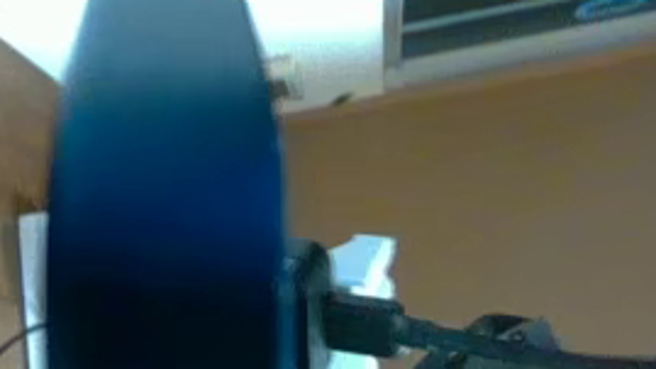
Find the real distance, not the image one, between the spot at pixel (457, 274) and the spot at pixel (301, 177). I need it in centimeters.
~24.4 cm

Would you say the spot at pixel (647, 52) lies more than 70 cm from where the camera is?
yes

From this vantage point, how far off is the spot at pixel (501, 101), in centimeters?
~111.5 cm

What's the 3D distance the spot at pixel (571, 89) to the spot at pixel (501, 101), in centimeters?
~8.7 cm

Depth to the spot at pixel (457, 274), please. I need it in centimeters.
~106.4 cm

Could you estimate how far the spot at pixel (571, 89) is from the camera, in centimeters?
~110.8 cm

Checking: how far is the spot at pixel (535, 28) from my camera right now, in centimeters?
~110.2 cm

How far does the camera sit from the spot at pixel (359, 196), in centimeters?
~110.4 cm

